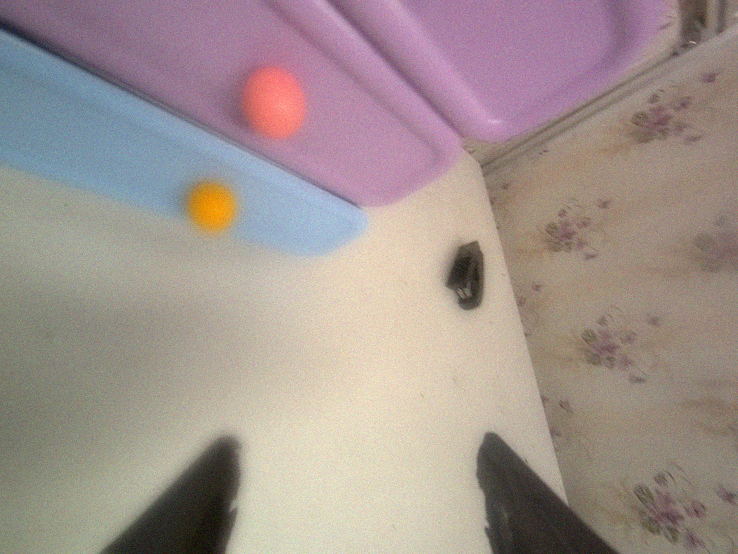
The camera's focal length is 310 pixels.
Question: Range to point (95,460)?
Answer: 13.6 centimeters

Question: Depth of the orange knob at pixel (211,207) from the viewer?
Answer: 15.0 centimeters

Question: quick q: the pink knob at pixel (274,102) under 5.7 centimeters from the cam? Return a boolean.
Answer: false

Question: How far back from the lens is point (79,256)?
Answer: 15.0 centimeters

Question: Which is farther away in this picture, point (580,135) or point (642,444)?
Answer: point (580,135)

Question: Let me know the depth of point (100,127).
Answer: 12.1 centimeters

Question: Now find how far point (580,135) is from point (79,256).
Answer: 81.2 centimeters

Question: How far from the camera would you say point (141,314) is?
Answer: 16.4 centimeters

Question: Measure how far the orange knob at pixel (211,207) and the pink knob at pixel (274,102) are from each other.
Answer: 7.2 centimeters

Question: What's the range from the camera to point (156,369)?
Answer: 16.2 centimeters

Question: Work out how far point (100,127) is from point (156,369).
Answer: 11.0 centimeters

